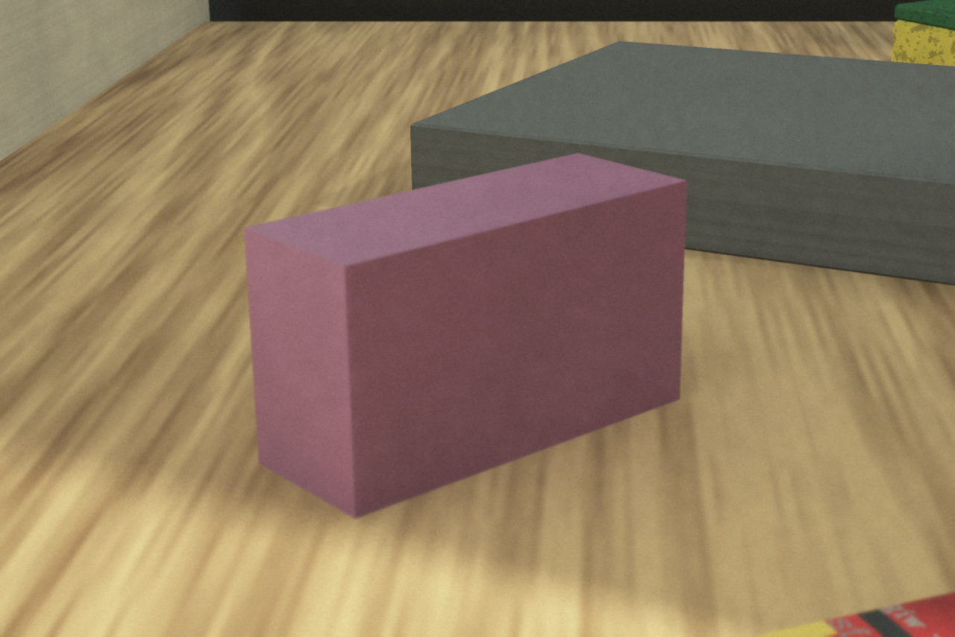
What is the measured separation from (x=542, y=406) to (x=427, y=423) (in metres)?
0.03

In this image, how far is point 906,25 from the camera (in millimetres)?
653

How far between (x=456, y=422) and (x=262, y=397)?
0.124 feet

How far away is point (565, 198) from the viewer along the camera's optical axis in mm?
318

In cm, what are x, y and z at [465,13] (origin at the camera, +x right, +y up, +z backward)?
(-0.6, 16.2, -85.9)

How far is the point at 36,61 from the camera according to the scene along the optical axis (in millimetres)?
587

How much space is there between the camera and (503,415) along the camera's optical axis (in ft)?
1.02

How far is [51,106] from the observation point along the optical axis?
60.4 centimetres

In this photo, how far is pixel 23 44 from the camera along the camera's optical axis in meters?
0.57

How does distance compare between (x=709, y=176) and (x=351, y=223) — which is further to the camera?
(x=709, y=176)

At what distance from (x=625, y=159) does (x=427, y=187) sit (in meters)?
0.13

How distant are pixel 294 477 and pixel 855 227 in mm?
183

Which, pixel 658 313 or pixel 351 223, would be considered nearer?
pixel 351 223

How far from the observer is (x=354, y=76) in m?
0.69

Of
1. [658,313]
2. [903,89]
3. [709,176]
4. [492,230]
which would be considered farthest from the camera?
[903,89]

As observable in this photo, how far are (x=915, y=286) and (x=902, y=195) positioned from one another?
0.02 metres

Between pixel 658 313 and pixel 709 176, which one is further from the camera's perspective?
pixel 709 176

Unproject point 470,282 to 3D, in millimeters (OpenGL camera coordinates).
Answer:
(-1, 7, -298)

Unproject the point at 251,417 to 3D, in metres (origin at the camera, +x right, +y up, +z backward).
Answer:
(-0.047, -0.021, -0.339)

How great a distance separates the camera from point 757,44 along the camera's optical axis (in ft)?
2.45

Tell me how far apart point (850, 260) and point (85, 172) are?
10.08 inches

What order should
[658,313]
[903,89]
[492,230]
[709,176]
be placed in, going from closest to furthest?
1. [492,230]
2. [658,313]
3. [709,176]
4. [903,89]

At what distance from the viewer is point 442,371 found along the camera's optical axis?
11.76 inches
